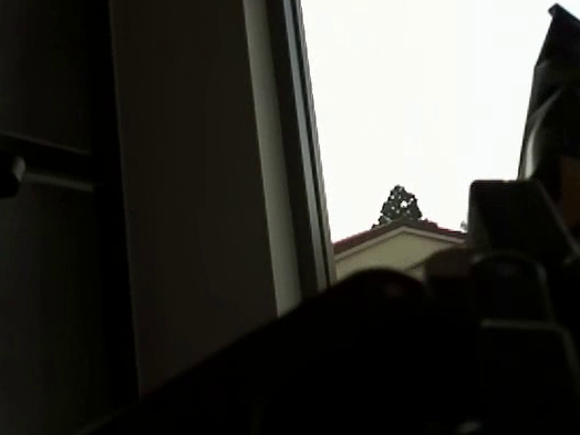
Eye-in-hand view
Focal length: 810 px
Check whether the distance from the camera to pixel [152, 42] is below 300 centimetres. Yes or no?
yes
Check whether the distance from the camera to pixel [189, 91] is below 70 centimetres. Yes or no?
no
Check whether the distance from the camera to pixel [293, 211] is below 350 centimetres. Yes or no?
yes
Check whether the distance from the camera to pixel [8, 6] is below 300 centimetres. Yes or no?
yes
